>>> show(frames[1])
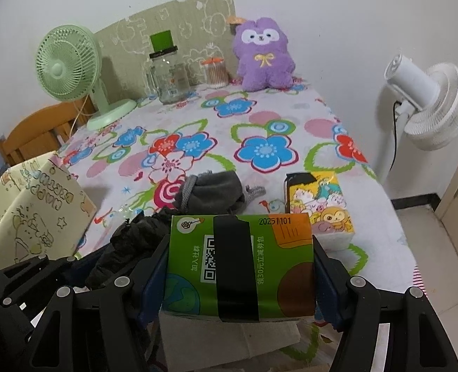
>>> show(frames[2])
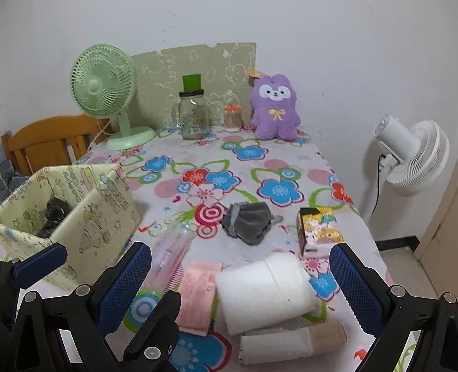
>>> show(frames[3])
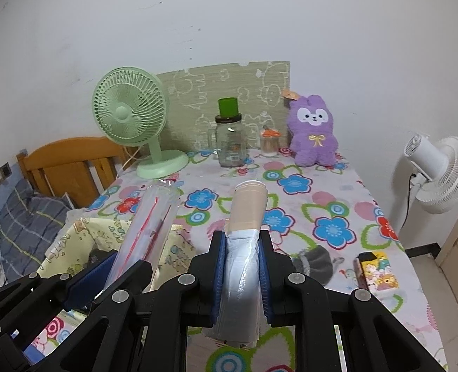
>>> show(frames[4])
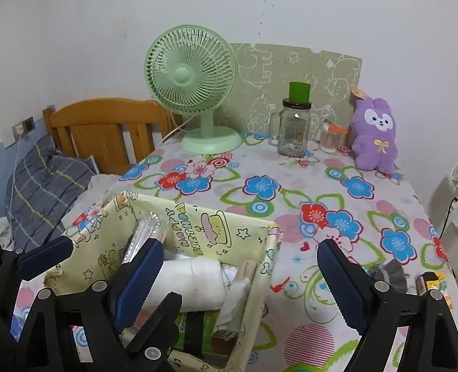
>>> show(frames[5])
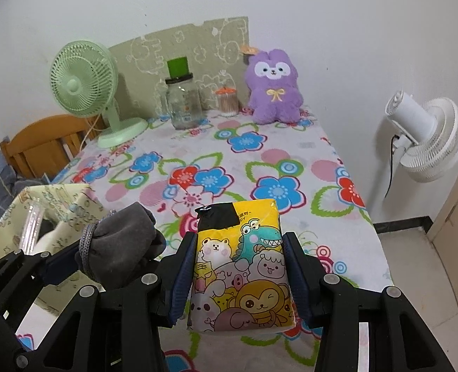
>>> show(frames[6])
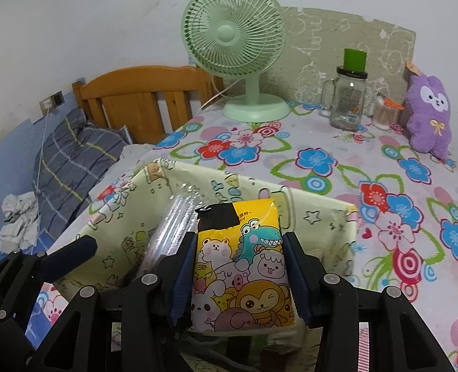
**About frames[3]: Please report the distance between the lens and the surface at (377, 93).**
54.6 centimeters

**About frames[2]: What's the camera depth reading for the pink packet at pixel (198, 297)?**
19.5 centimeters

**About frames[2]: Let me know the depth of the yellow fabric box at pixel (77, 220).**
17.5 centimeters

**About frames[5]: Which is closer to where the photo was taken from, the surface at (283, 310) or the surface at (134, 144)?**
the surface at (283, 310)

